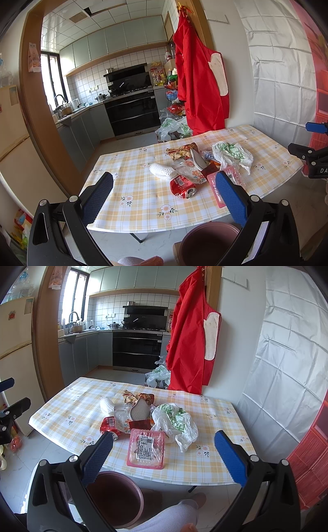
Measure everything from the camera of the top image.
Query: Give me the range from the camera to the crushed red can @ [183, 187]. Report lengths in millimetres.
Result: 455 mm
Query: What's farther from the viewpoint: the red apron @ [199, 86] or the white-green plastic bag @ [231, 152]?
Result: the red apron
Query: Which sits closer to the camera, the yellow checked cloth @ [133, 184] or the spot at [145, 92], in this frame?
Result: the yellow checked cloth @ [133, 184]
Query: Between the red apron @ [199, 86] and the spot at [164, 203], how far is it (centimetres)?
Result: 67.6 cm
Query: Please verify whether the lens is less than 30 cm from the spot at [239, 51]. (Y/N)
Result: N
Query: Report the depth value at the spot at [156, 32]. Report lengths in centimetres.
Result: 175.2 cm
